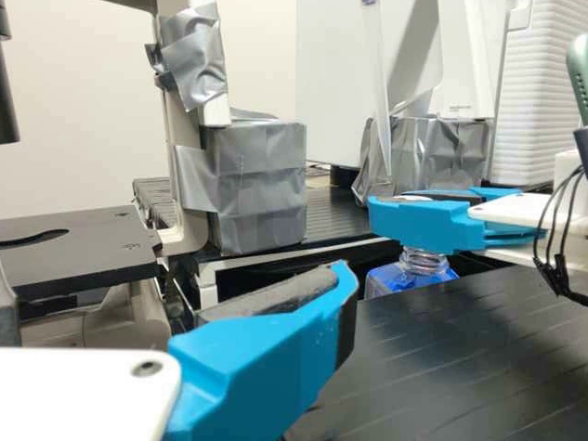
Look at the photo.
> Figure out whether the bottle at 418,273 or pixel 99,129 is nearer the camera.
the bottle at 418,273
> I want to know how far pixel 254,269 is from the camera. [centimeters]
38.7cm
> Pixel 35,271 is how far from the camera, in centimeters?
27.3cm
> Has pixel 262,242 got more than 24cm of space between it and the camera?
yes
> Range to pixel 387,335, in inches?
9.3in
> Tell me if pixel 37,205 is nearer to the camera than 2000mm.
yes
